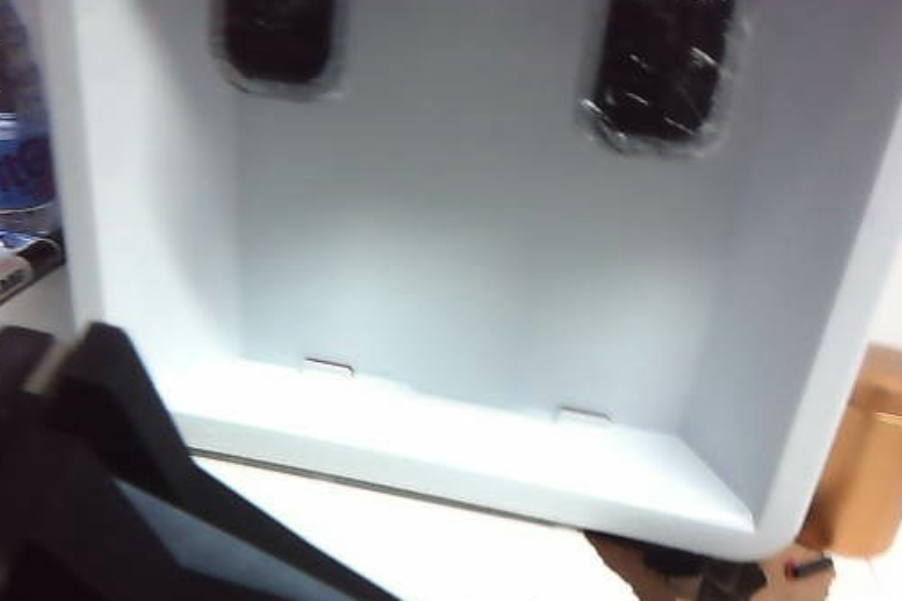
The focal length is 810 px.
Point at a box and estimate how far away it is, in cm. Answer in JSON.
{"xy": [397, 278], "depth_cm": 30.5}
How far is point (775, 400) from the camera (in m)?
0.244
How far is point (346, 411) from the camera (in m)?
0.309
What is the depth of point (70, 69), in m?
0.237
